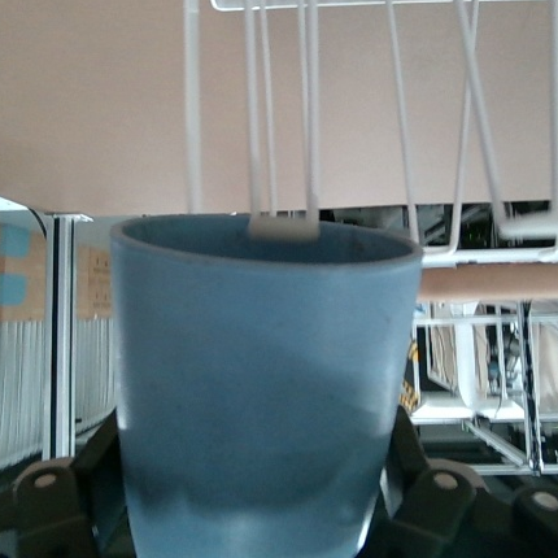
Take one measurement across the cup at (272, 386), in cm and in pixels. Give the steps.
Physical span ≈ 6.4 cm
Endpoints: (118, 386), (400, 386)
Apparent span = 400 - 118 = 282 px
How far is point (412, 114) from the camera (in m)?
0.47
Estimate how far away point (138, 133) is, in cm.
48.9
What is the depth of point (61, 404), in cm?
85.3
